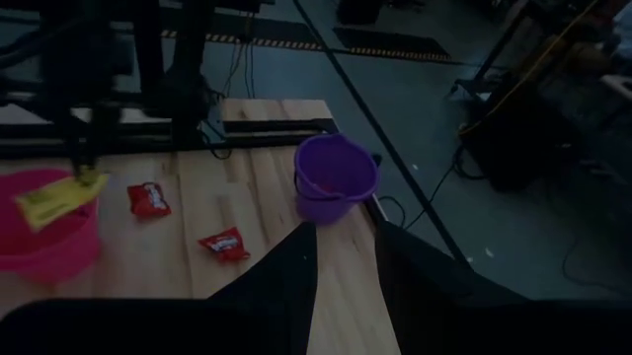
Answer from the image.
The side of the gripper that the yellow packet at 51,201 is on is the left.
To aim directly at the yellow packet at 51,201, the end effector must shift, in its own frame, down.
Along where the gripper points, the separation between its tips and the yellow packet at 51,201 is 175 millimetres.
